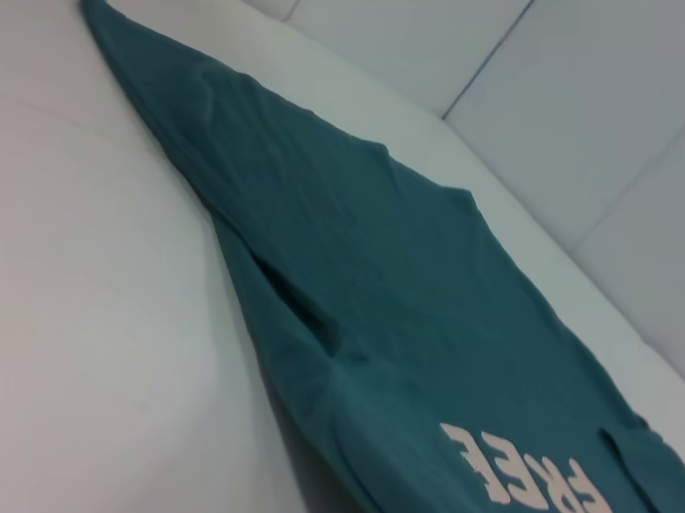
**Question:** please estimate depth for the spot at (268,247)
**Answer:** around 46.5 cm

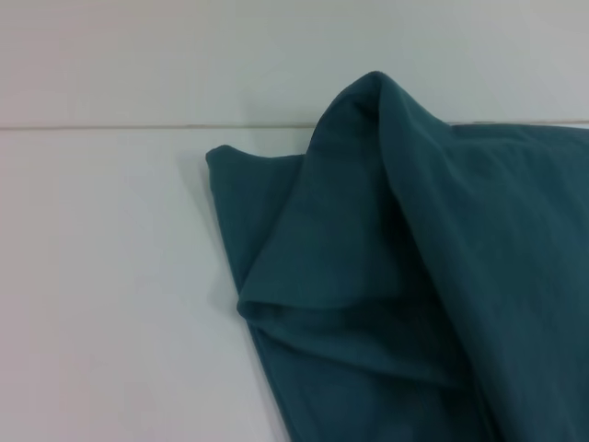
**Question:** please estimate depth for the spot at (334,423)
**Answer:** around 21.7 cm

